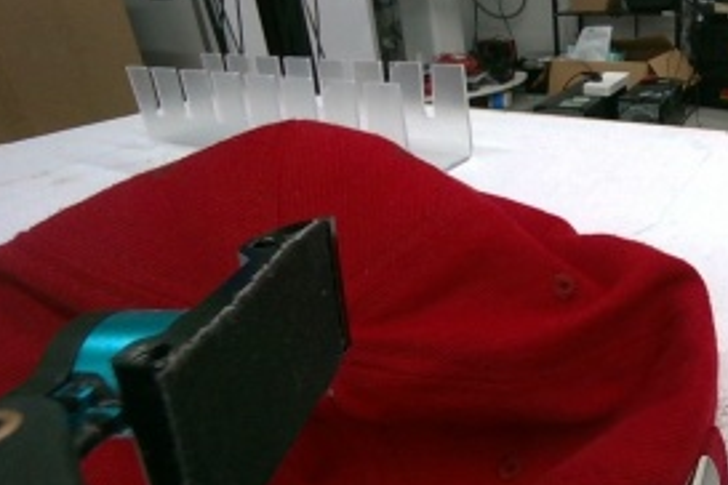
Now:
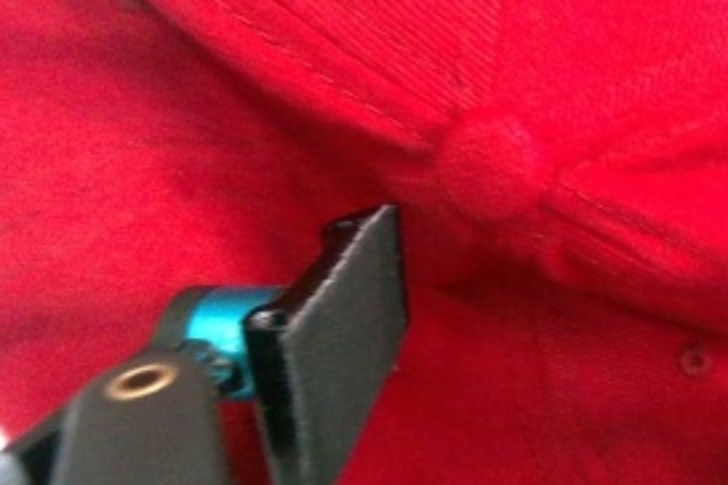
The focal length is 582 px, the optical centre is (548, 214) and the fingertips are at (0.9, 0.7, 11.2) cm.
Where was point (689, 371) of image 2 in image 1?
[504, 476]
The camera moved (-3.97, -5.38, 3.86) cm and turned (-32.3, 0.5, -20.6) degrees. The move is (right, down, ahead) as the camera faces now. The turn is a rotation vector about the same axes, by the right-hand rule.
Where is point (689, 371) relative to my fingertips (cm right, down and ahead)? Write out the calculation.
Match in image 1: (504, 476)
Lens distortion: small
Corrected for the turn = (504, 476) rotated by (32.3, -0.5, 20.6) degrees = (476, 108)
Shift in y = 108 − 371 = -263 px
Pixels from centre = 108 − 214 = -106 px
Depth = (focal length × move down − pixels from centre × move ahead) ÷ shift = (582 × (-5.38) − (-106) × 3.86) ÷ (-263) = (-3131.16 − (-409.16)) ÷ (-263) = -2722 ÷ (-263) = 10.3 cm
Right of the camera = (x − centre x) × depth ÷ focal length = (689 − 548) × 10.3 ÷ 582 = 2.5 cm
Down from the camera = (y − centre y) × depth ÷ focal length = (371 − 214) × 10.3 ÷ 582 = 2.8 cm
From the fingertips = (right, down, depth) − fingertips = (2.5, 2.8, 10.3) − (0.9, 0.7, 11.2) = (1.6, 2.1, -0.9) cm
Is that point where the fingertips would close? maybe
